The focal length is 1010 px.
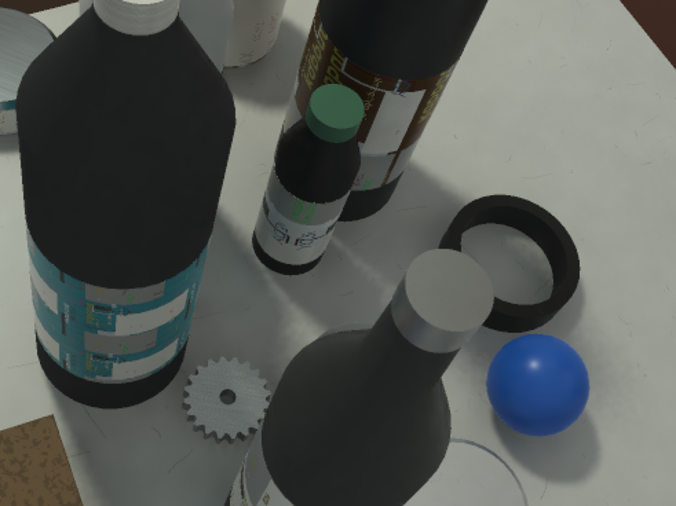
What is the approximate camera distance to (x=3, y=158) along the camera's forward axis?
2.153 ft

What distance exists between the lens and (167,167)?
1.287ft

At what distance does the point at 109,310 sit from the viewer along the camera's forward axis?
1.567ft

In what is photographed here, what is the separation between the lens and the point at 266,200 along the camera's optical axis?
24.23 inches

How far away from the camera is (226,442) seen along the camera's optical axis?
0.597 meters

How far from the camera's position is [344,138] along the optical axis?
546 millimetres

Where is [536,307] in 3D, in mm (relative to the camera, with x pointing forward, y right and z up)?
(662, 130, -36)

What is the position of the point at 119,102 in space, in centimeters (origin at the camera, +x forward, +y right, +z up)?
(37.2, -8.0, 5.5)

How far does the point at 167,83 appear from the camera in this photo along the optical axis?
374 mm

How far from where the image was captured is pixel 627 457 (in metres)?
0.650

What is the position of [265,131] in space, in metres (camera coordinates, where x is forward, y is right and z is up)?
(0.712, -0.051, 0.086)

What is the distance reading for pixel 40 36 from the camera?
667mm
